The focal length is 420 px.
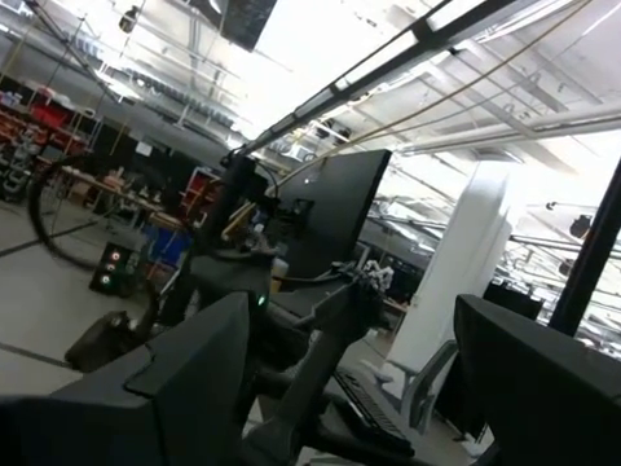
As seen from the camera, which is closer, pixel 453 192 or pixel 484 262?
pixel 484 262

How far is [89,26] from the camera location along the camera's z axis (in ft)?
16.941

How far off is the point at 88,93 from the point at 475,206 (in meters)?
4.753

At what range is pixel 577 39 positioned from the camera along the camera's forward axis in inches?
112.73

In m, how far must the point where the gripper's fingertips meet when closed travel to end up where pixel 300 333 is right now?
0.369

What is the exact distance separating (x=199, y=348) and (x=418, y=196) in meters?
5.300

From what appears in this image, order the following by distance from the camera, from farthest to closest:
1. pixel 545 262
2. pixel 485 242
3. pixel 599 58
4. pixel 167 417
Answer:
pixel 545 262 → pixel 485 242 → pixel 599 58 → pixel 167 417

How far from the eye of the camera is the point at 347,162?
118.7 cm

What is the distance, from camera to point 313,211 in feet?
3.976

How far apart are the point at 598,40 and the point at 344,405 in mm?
3077

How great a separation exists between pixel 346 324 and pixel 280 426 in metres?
0.171

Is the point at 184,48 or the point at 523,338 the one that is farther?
the point at 184,48

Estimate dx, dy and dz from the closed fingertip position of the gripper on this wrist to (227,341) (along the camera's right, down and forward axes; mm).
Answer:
(-29, 2, -22)

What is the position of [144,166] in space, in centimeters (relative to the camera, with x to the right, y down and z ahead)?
(-207.1, -83.0, 524.0)

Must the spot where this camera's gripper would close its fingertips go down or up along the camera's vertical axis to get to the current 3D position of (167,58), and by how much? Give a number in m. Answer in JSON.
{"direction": "up", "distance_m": 2.214}

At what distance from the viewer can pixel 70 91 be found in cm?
519.6

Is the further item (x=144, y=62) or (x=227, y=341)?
(x=144, y=62)

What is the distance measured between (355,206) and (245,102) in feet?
16.124

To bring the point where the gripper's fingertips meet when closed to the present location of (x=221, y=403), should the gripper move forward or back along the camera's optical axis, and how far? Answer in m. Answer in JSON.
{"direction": "back", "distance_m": 0.023}

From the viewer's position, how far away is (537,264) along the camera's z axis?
4647 millimetres

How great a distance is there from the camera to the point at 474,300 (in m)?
0.098

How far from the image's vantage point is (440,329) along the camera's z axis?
381.7 cm

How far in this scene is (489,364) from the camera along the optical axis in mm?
88

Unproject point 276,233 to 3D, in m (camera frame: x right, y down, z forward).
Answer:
(-0.105, 0.002, 1.292)

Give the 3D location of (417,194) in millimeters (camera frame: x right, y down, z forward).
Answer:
(1321, -471, 5179)

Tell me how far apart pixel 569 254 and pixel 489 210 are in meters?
1.334

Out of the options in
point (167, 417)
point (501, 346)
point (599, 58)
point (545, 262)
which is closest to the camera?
point (167, 417)
